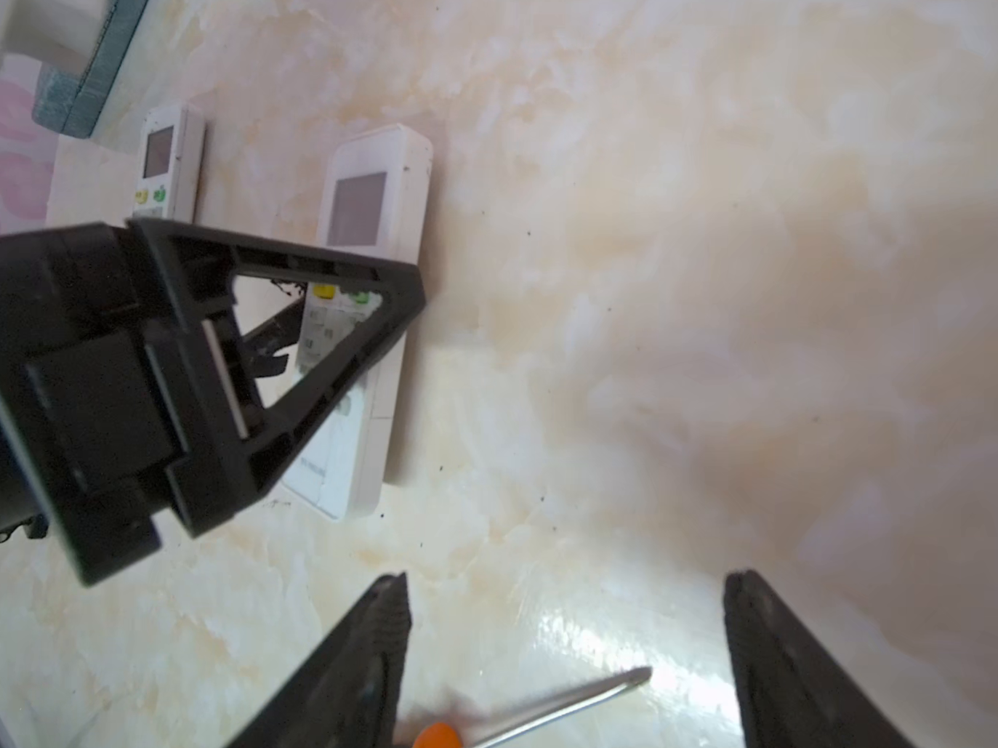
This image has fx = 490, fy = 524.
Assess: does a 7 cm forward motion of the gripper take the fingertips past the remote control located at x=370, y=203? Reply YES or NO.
NO
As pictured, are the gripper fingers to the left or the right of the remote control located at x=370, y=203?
right
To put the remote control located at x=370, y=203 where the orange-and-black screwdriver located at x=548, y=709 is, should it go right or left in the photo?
right
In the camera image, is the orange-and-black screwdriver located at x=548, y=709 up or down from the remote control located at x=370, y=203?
down
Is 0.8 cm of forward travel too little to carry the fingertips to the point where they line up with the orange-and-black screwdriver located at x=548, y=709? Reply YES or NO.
YES
